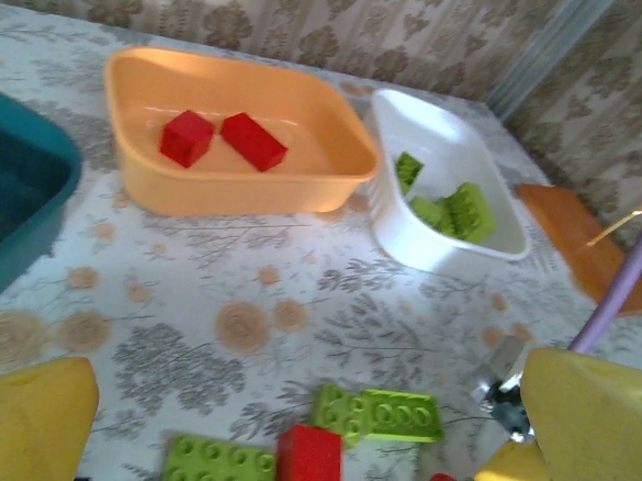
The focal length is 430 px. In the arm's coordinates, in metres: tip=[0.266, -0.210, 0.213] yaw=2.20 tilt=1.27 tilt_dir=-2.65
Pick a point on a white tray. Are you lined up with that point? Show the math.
White tray: pixel (427, 250)
Where the gripper would land if lowered straight down: below the image
Error right in the image: about 0.189 m
Error up in the image: about 0.220 m
Image right, in the arm's axes = (cos(yaw), sin(yaw)) = (cos(2.20), sin(2.20)) = (-0.589, 0.808)
Image up, in the arm's axes = (-sin(yaw), cos(yaw)) = (-0.808, -0.589)
Move = error right * image right + error up * image up = 0.189 * (-0.589, 0.808) + 0.220 * (-0.808, -0.589) = (-0.289, 0.023) m
New position = tip + move = (0.266, -0.210) + (-0.289, 0.023) = (-0.023, -0.187) m
Distance to move = sqrt((-0.289)^2 + 0.023^2) = 0.290 m
Lined up (within 0.02 m)? 0.290 >= 0.02, so no
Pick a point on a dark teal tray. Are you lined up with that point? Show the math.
Dark teal tray: pixel (0, 207)
Where the gripper would land if lowered straight down: below the image
Error right in the image: about -0.151 m
Error up in the image: about 0.174 m
Image right, in the arm's axes = (cos(yaw), sin(yaw)) = (cos(2.20), sin(2.20)) = (-0.589, 0.808)
Image up, in the arm's axes = (-sin(yaw), cos(yaw)) = (-0.808, -0.589)
Move = error right * image right + error up * image up = -0.151 * (-0.589, 0.808) + 0.174 * (-0.808, -0.589) = (-0.052, -0.224) m
New position = tip + move = (0.266, -0.210) + (-0.052, -0.224) = (0.214, -0.434) m
Distance to move = sqrt((-0.052)^2 + (-0.224)^2) = 0.230 m
Lined up (within 0.02 m)? 0.230 >= 0.02, so no
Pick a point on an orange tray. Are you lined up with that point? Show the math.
Orange tray: pixel (241, 190)
Where the gripper would land if lowered straight down: below the image
Error right in the image: about 0.008 m
Error up in the image: about 0.216 m
Image right, in the arm's axes = (cos(yaw), sin(yaw)) = (cos(2.20), sin(2.20)) = (-0.589, 0.808)
Image up, in the arm's axes = (-sin(yaw), cos(yaw)) = (-0.808, -0.589)
Move = error right * image right + error up * image up = 0.008 * (-0.589, 0.808) + 0.216 * (-0.808, -0.589) = (-0.179, -0.121) m
New position = tip + move = (0.266, -0.210) + (-0.179, -0.121) = (0.087, -0.331) m
Distance to move = sqrt((-0.179)^2 + (-0.121)^2) = 0.216 m
Lined up (within 0.02 m)? 0.216 >= 0.02, so no
